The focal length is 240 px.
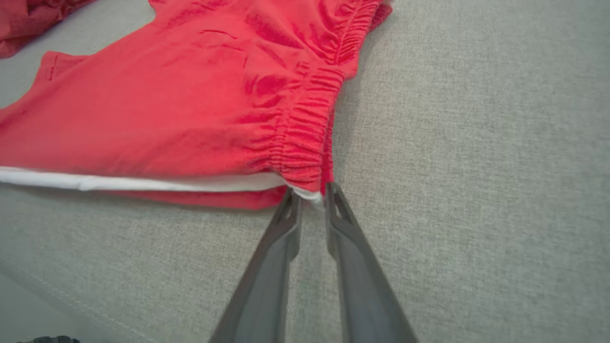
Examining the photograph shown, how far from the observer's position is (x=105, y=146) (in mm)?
122

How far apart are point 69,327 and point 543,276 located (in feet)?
0.73

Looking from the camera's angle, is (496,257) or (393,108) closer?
(496,257)

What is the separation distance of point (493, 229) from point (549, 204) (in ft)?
0.10

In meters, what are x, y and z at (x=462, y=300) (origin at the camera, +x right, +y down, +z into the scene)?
(0.062, 0.051, 0.090)

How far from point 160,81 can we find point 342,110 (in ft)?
0.39

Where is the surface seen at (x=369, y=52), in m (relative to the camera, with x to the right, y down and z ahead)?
(0.044, -0.081, 0.161)

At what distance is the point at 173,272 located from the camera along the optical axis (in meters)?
0.12

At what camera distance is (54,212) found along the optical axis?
147mm

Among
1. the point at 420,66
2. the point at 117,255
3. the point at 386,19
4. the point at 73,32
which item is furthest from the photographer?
the point at 73,32

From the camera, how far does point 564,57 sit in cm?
13.7

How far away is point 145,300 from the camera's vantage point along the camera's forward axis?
0.372 feet

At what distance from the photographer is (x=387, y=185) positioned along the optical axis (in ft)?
0.38

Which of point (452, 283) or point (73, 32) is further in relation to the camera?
point (73, 32)

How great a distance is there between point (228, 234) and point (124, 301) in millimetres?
63

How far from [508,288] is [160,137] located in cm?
16.6

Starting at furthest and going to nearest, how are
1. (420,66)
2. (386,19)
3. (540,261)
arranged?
(386,19), (420,66), (540,261)

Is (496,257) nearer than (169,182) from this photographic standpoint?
Yes

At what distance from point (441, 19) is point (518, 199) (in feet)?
0.46

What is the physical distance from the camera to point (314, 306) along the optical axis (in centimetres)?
9.8

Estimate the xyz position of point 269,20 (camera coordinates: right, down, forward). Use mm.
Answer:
(-23, -99, 153)

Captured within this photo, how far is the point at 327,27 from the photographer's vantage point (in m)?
0.15

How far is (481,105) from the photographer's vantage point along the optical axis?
12.7cm
